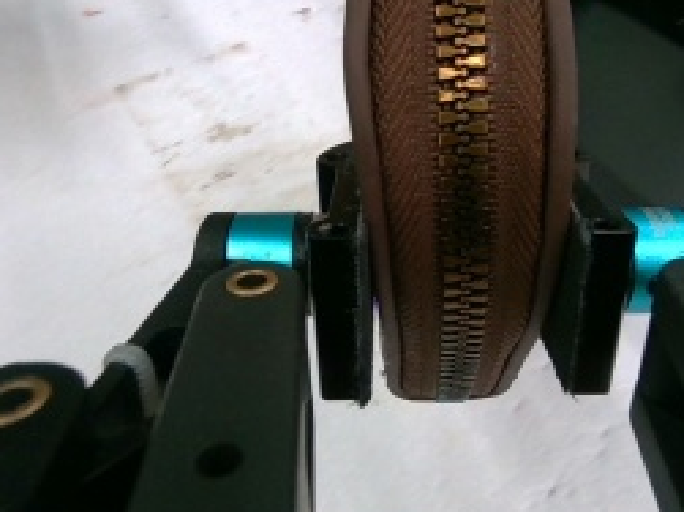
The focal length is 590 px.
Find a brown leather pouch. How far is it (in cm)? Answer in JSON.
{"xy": [459, 31], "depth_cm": 7.8}
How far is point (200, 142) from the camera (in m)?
0.291
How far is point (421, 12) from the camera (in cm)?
7.8
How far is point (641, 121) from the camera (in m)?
0.292
